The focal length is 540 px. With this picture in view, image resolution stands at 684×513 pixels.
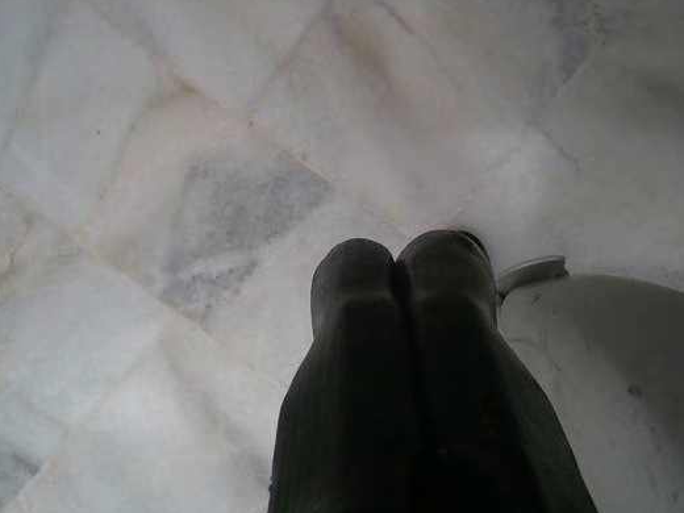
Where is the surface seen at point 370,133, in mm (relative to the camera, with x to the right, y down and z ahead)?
(32, -141, 613)

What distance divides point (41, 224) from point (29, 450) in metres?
0.308

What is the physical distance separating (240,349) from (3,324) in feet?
1.065

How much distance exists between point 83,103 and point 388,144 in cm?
37.9

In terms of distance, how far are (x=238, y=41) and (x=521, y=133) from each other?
1.120 feet

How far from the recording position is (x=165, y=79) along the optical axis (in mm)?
642

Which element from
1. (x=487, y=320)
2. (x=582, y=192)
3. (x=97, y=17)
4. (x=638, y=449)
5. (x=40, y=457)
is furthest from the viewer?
(x=40, y=457)

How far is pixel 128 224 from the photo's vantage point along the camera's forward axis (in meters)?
0.673

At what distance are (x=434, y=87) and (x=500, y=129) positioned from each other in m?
0.087

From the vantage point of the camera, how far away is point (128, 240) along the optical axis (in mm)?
676

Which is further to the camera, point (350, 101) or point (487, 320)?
point (350, 101)

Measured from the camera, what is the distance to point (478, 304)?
74 mm

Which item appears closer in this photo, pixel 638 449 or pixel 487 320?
pixel 487 320

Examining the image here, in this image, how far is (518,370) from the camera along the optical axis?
67 millimetres

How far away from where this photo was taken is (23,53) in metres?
0.666

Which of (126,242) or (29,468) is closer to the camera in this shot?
(126,242)

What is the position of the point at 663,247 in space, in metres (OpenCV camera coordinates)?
(0.353, -0.009, 0.579)

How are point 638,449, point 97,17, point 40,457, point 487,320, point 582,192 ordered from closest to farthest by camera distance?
point 487,320 → point 638,449 → point 582,192 → point 97,17 → point 40,457

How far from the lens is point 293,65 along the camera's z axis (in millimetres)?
617

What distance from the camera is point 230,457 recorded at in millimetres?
692

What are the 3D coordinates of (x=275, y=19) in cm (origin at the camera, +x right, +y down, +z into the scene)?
(-7.7, -27.4, 61.4)

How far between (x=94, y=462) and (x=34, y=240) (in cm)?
30.2

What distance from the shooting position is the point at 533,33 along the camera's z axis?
22.64 inches
